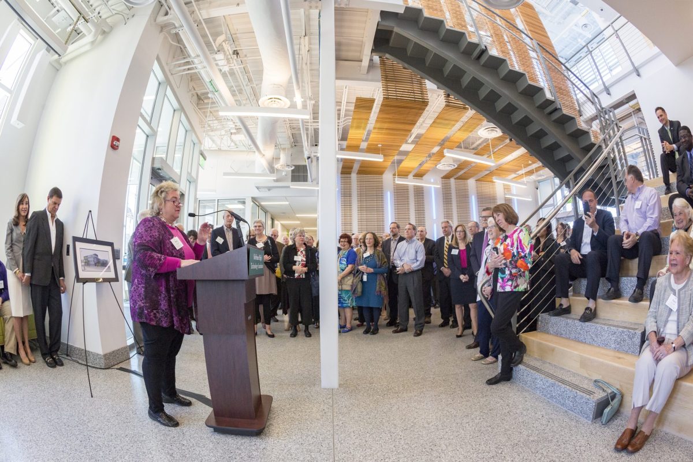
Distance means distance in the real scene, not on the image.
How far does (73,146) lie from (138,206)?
1987 millimetres

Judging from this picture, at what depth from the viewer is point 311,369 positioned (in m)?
3.08

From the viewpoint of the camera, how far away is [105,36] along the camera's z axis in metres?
4.20

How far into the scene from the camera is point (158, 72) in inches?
223

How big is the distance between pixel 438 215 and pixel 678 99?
7.50 m

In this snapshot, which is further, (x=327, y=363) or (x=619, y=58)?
(x=619, y=58)

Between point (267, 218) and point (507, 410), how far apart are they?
45.8 ft

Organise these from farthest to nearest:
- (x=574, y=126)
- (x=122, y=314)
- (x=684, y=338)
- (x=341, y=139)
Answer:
1. (x=341, y=139)
2. (x=574, y=126)
3. (x=122, y=314)
4. (x=684, y=338)

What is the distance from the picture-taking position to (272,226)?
1664 cm

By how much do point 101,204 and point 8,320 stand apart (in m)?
1.41

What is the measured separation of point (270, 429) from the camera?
1936 mm

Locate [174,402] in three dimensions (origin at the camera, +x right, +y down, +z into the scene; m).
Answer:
(-1.20, 1.19, 2.31)

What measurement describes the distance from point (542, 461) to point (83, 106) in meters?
5.12

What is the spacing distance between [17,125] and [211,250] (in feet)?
8.47

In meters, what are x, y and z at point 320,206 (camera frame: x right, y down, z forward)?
(-0.22, -0.21, 2.79)

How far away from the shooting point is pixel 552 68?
5805 millimetres

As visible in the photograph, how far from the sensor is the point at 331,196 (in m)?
2.79

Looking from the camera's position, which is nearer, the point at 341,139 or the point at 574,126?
the point at 574,126

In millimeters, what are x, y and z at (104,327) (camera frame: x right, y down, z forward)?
(-2379, 952, 3262)

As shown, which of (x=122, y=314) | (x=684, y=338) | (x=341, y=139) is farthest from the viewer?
(x=341, y=139)

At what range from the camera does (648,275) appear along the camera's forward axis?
2.62 m

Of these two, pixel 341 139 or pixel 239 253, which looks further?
pixel 341 139

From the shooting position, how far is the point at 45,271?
3.22 meters
